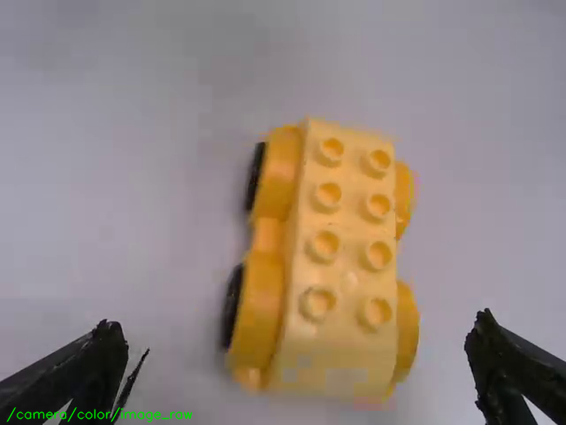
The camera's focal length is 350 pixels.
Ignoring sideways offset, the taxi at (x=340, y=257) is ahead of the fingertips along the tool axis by 0.5 in.
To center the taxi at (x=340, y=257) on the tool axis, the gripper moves 0.5 in to the right and 0.7 in up.
